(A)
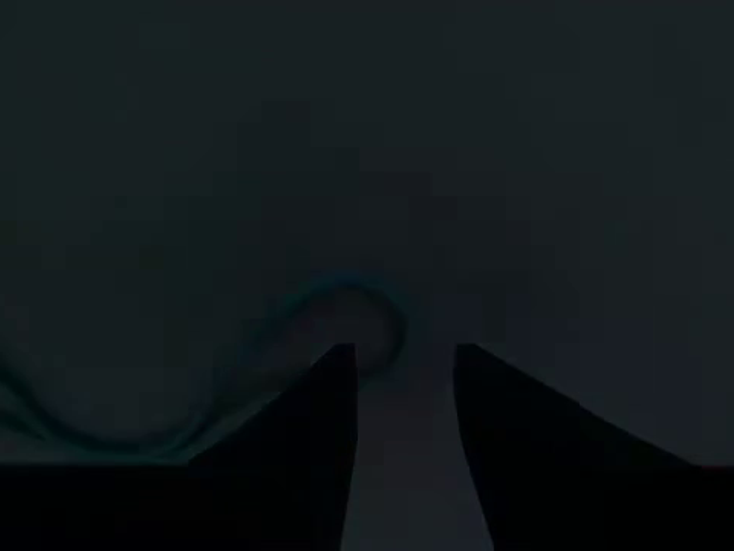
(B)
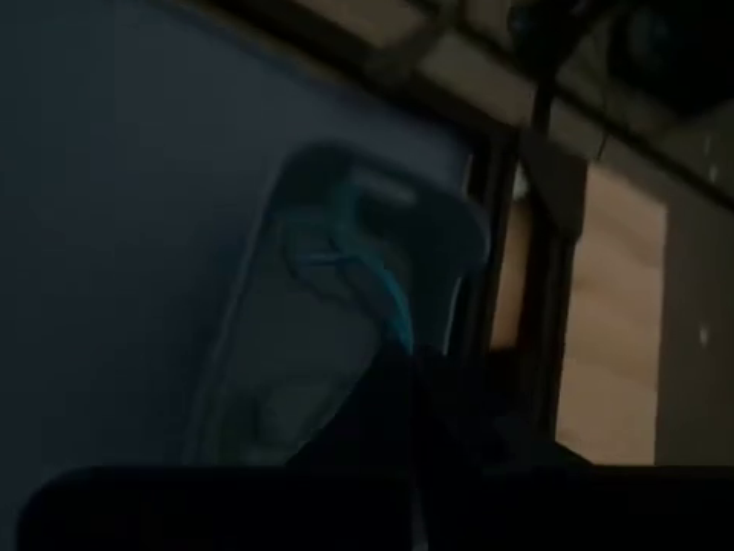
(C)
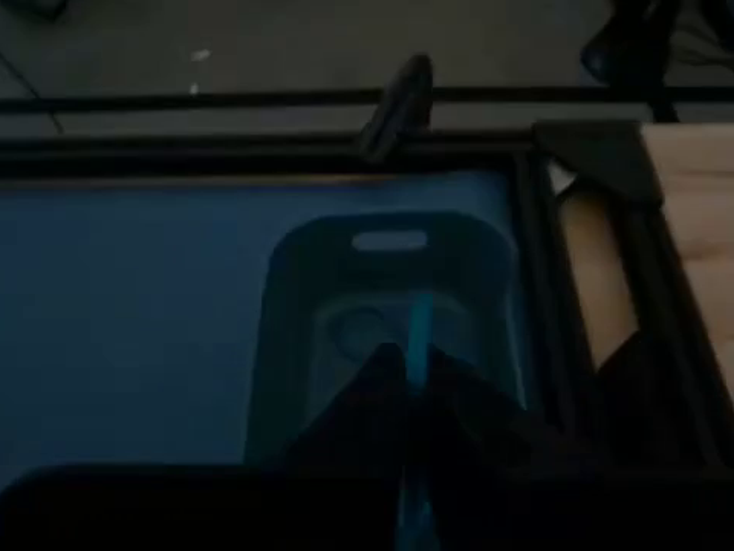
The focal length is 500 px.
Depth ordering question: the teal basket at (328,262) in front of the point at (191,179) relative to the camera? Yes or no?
Yes
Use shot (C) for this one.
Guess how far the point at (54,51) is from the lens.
Its depth is about 1698 mm.
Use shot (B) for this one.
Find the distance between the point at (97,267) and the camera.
209 mm.
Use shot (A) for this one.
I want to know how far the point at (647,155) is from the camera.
Somewhere near 100 mm.
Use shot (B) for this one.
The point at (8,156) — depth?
Somewhere near 203 mm.
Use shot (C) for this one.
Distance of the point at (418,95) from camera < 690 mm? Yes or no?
Yes
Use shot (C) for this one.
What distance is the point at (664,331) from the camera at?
I'd say 231 mm.
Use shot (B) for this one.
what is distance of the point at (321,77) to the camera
The depth is 280 mm.
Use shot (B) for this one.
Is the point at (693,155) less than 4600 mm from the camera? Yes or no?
Yes
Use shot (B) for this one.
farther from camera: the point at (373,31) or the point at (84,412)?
The point at (373,31) lies farther out.
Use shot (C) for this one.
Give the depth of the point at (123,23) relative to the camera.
About 1764 mm from the camera.
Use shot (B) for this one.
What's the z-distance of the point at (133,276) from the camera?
About 215 mm.
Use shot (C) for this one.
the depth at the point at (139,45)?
I'd estimate 1699 mm.
